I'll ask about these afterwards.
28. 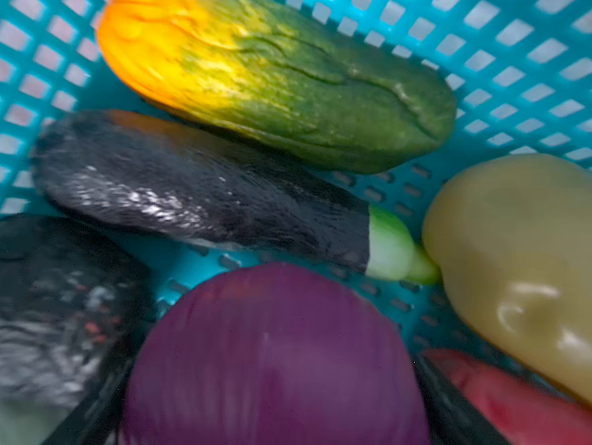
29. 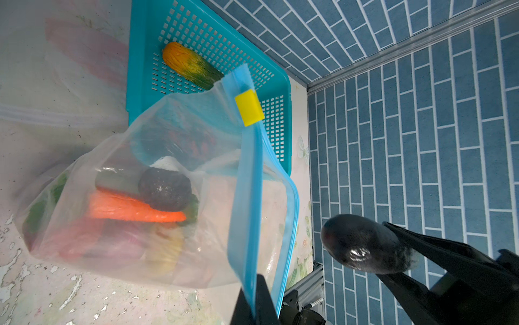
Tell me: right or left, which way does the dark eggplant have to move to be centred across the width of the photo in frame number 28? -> right
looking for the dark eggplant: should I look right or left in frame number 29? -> right
